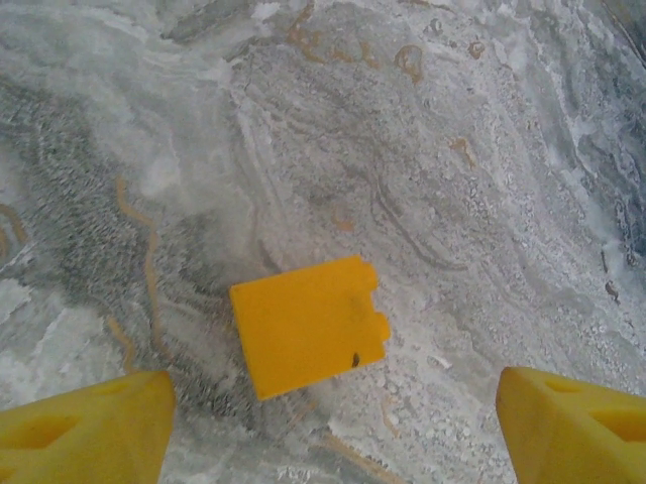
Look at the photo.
What's the camera's distance to pixel (445, 71)? I need it in centimetres.
Answer: 16.9
Give the 3D distance separating the square yellow plastic brick at (308, 325) and the grey marbled bench at (454, 151). I need it in centimetres.
Answer: 10.1
Pixel (284, 446) and the grey marbled bench at (454, 151): which is further from the camera?
Answer: grey marbled bench at (454, 151)
Roughly how far is pixel (139, 219) from pixel (512, 174) in the actual scene? I need it in centimetres.
Answer: 15.1
Of the square yellow plastic brick at (308, 325) and pixel (429, 172), which is a longer way from the camera?
Answer: pixel (429, 172)
What distance separates pixel (429, 172) from pixel (396, 237)? I need it in centimetres.
Answer: 3.1
I need the actual distance from pixel (284, 446) to pixel (445, 71), not the on-screen one. I need it in centimetres.
Answer: 16.2
